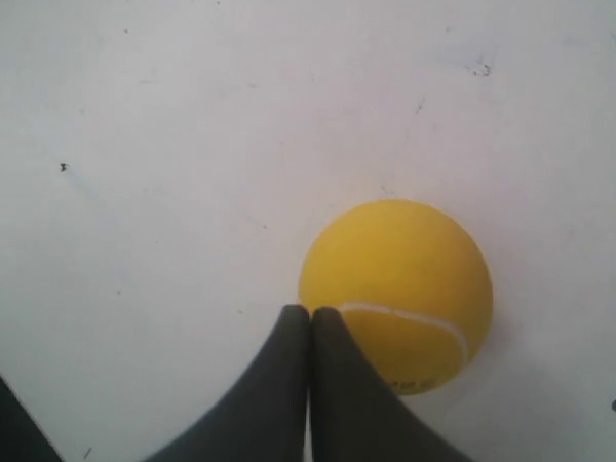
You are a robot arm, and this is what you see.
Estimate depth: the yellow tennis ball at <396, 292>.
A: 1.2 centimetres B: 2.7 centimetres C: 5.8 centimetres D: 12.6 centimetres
D
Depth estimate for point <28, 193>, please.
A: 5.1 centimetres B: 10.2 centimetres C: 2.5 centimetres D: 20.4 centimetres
D
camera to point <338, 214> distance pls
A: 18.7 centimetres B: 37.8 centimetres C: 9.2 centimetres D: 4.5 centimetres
A
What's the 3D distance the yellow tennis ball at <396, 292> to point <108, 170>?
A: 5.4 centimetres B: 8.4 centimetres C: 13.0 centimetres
C
